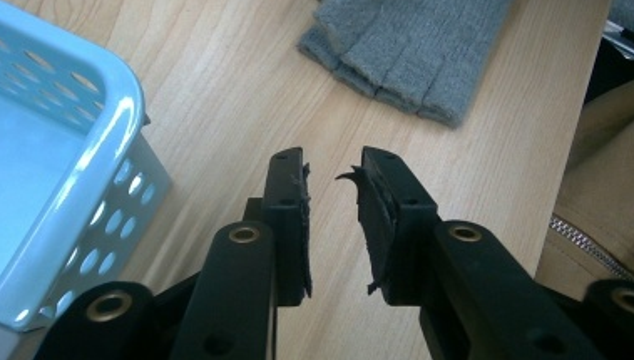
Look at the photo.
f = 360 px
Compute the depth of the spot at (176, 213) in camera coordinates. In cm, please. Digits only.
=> 16.4
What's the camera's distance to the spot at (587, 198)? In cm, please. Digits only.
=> 20.4
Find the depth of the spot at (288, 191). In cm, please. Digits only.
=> 9.0
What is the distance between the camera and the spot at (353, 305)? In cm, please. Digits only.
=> 16.4
